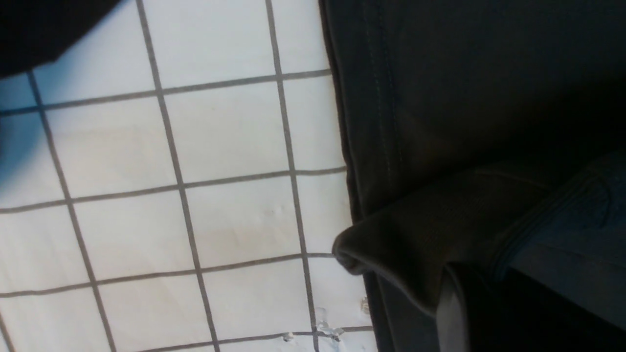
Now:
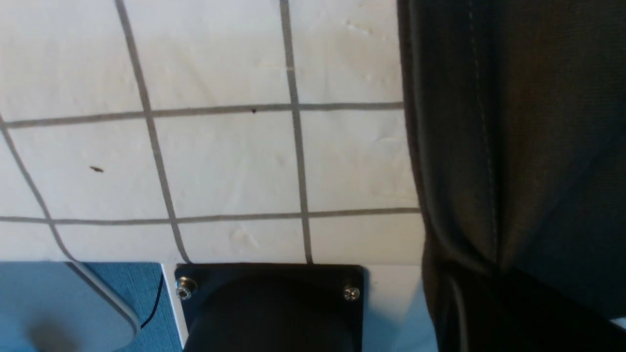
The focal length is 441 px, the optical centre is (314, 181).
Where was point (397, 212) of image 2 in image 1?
out of view
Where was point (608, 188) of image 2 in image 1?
out of view
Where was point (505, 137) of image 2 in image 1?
out of view
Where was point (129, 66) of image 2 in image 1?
out of view
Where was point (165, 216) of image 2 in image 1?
out of view
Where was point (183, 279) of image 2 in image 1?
out of view
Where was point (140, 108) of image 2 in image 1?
out of view
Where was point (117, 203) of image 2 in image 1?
out of view
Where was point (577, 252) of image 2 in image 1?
out of view
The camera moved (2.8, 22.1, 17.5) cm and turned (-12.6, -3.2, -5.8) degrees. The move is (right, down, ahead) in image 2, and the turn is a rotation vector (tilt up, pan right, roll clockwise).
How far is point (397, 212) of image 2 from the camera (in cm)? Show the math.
Same point in image 1: out of view, so can't triangulate
Estimated depth ≈ 16.4 cm
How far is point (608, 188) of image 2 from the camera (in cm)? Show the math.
Same point in image 1: out of view, so can't triangulate
Estimated depth ≈ 13.8 cm
